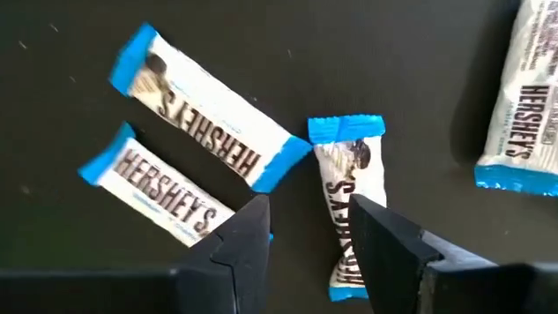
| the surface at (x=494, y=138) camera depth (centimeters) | 12 |
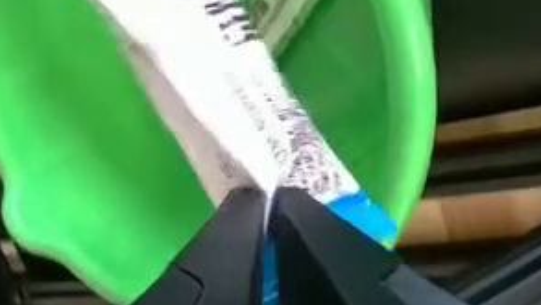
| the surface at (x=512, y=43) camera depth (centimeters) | 26 |
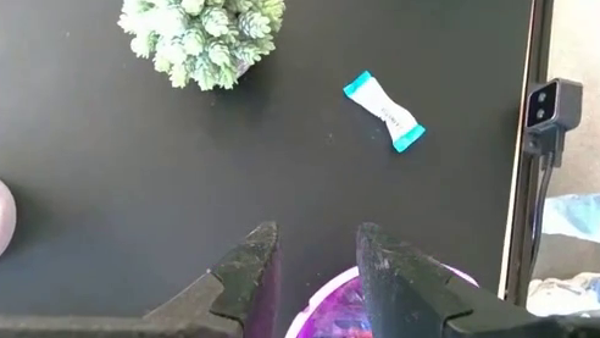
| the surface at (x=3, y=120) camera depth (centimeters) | 42 |
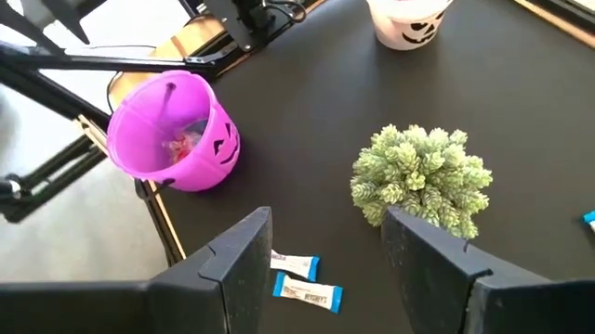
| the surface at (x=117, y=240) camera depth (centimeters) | 150 |
